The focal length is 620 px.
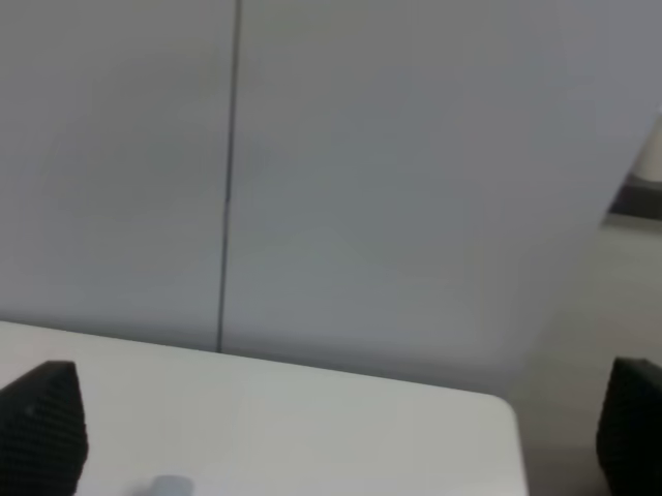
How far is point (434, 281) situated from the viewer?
720mm

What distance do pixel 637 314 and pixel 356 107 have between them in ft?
1.73

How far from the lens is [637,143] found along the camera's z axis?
1.963 ft

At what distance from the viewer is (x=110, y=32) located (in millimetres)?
551

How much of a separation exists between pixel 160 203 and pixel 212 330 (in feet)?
0.66

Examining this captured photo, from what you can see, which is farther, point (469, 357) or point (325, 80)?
point (469, 357)

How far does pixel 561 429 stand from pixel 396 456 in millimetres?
439

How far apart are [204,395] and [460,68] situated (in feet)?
1.53

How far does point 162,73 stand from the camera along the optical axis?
1.877 feet

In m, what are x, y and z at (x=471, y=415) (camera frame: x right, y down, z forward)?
(0.178, 0.204, 0.781)

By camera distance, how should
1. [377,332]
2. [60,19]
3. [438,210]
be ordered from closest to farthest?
[60,19], [438,210], [377,332]

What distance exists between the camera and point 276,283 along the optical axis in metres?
0.73

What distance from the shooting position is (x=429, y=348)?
79.7 cm

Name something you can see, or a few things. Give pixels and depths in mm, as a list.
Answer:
- wall (392,175): 627 mm

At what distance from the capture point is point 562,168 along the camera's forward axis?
2.017ft

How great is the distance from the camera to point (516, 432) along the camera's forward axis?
0.77m

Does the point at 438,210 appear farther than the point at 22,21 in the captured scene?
Yes

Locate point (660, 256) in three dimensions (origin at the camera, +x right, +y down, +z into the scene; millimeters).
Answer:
(416, 6, 790)
